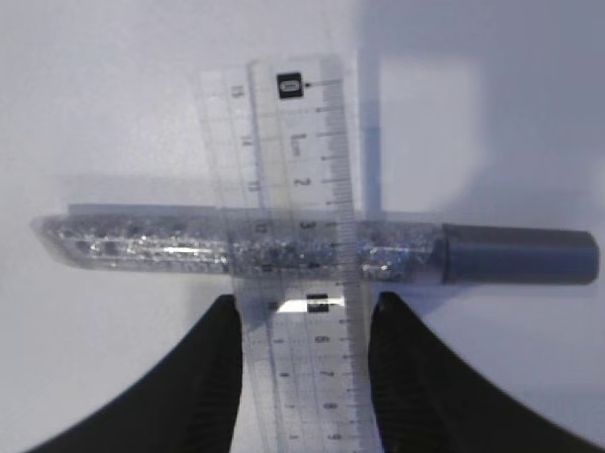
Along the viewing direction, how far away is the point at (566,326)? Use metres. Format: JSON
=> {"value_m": 0.126}
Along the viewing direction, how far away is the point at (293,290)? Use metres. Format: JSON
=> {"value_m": 0.120}
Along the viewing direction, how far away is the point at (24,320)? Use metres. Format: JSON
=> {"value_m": 0.141}
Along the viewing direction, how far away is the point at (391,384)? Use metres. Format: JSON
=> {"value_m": 0.099}
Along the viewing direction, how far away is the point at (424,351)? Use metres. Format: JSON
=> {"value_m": 0.089}
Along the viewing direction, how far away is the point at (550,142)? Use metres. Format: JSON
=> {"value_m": 0.114}
